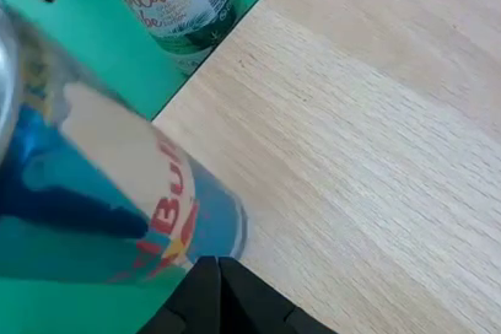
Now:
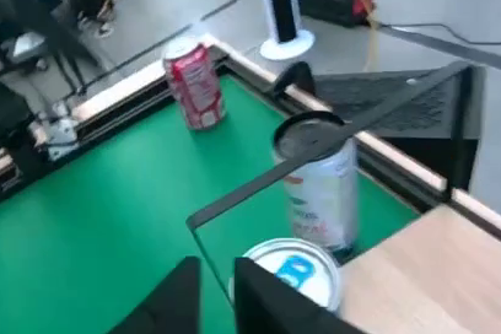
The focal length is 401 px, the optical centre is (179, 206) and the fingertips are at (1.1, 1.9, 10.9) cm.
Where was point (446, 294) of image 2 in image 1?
[369, 33]
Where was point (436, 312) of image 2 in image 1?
[359, 72]
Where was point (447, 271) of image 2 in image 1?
out of view
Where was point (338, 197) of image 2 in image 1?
out of view
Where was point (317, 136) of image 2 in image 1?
out of view
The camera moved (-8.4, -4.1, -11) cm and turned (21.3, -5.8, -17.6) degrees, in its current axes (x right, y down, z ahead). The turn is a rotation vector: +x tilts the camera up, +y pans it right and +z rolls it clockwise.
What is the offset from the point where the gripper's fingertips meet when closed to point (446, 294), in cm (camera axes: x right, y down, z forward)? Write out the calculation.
Same point in image 1: (369, 33)
Lens distortion: small
Corrected for the turn = (369, 33) rotated by (-21.3, 5.8, 17.6) degrees = (429, 254)
Shift in y = 254 - 294 = -40 px
Pixels from centre = 254 - 206 = 48 px
Depth = (focal length · move down - pixels from centre · move ahead) / shift = (401 · (-4.1) - 48 · (-11)) / (-40) = (-1644.1 - (-528)) / (-40) = -1116.1 / (-40) = 27.9 cm
Right of the camera ≈ 18.9 cm
Down from the camera ≈ 6.2 cm
Offset = (right, down, depth) - fingertips = (18.9, 6.2, 27.9) - (1.1, 1.9, 10.9) = (17.8, 4.3, 17.0) cm
Between the fingers? no
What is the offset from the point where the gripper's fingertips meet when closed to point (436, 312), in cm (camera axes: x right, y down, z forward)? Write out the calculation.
Same point in image 1: (359, 72)
Lens distortion: small, but the point shifts too little to triangulate reliably
Estimated depth ≈ 28.2 cm
Right of the camera ≈ 18.3 cm
Down from the camera ≈ 7.6 cm
Offset = (right, down, depth) - fingertips = (18.3, 7.6, 28.2) - (1.1, 1.9, 10.9) = (17.2, 5.7, 17.3) cm
Between the fingers? no
